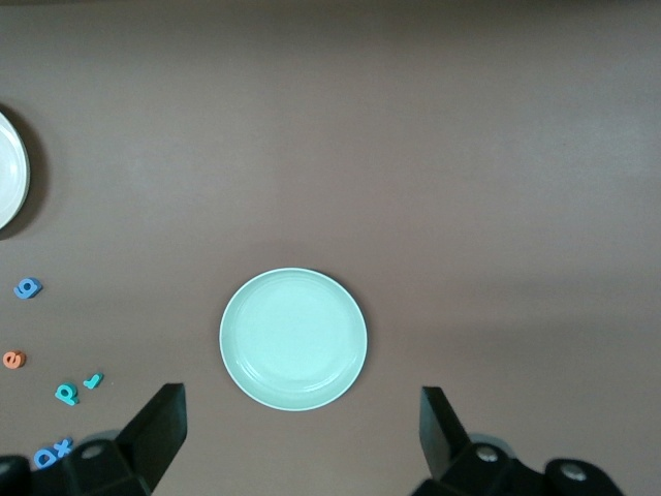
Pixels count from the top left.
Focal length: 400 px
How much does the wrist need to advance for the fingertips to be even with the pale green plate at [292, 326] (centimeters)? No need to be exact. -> 38
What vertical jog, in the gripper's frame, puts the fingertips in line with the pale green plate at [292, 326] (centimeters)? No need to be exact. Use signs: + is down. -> 9
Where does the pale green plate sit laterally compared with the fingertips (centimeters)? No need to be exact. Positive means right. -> -4
